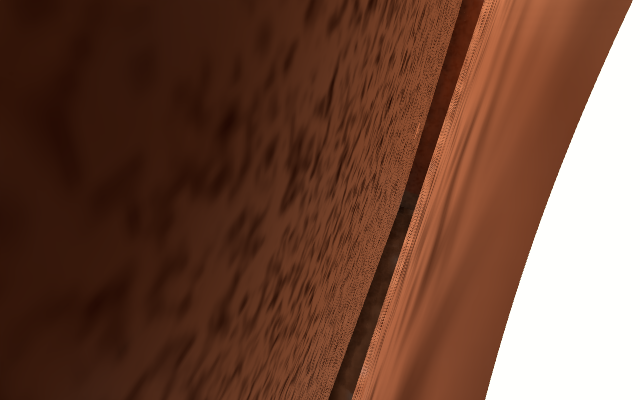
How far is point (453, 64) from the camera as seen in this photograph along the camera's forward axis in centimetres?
257.0

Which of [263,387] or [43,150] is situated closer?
[43,150]

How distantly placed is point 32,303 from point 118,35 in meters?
0.082

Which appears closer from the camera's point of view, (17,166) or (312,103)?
(17,166)

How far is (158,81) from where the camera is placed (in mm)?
167

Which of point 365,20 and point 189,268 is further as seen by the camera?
point 365,20

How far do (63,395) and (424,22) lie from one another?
94.6 cm

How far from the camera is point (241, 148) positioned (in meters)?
0.258

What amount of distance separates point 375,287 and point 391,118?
1.900m

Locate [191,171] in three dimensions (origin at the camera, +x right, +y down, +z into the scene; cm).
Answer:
(-5.6, -1.2, 21.2)

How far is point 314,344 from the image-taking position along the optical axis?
0.914 meters

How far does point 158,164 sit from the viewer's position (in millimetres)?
184

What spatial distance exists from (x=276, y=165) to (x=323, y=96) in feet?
0.300

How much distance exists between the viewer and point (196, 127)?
0.667ft

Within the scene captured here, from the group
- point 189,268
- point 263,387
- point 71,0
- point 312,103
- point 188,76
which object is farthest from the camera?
point 263,387

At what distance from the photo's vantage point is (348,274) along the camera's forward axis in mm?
1138

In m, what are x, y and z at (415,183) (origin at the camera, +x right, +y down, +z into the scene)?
(0.612, -0.106, 3.113)

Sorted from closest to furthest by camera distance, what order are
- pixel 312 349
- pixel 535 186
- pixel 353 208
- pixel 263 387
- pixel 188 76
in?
pixel 535 186 → pixel 188 76 → pixel 263 387 → pixel 353 208 → pixel 312 349

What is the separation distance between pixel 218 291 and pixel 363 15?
278mm

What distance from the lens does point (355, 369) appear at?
2334 mm

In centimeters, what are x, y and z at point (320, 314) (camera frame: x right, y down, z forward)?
(0.1, 20.1, 85.2)

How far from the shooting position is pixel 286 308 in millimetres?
527

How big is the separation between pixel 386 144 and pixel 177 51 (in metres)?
0.867
